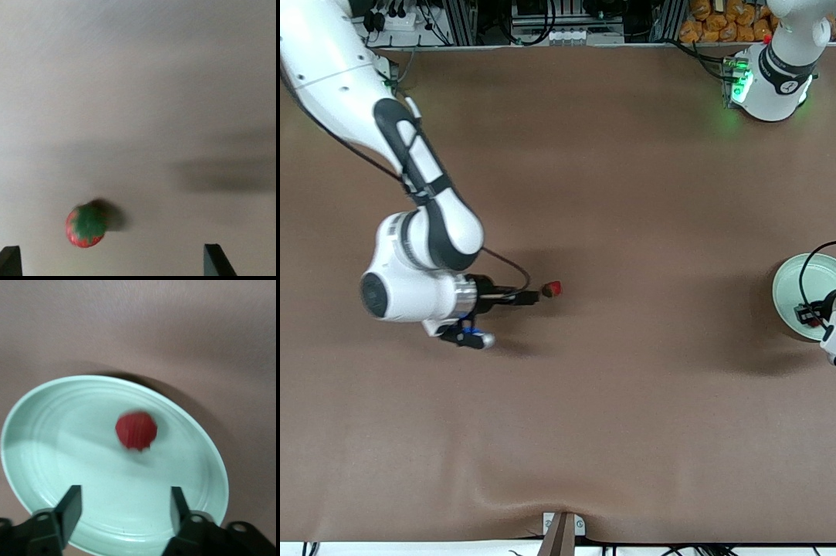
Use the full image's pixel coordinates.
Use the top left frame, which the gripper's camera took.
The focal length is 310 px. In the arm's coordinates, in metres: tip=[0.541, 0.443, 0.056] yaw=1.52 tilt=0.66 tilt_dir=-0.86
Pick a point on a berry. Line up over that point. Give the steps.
Berry: at (85, 225)
Where the gripper would land: (156, 190)
Offset right in the image ≈ -0.044 m
Offset up in the image ≈ -0.035 m
Image right, in the arm's axes = (cos(yaw), sin(yaw)) = (cos(1.52), sin(1.52)) = (0.051, 0.999)
Image up, in the arm's axes = (-sin(yaw), cos(yaw)) = (-0.999, 0.051)
Move = offset right × image right + offset up × image up = -0.044 × (0.051, 0.999) + (-0.035) × (-0.999, 0.051) = (0.033, -0.046) m
Target = tip + move = (0.541, 0.443) + (0.033, -0.046) = (0.574, 0.397) m
Length of the move = √(0.033² + (-0.046)²) = 0.057 m
Lined up before the move (within 0.02 m)? 0.057 ≥ 0.02, so no
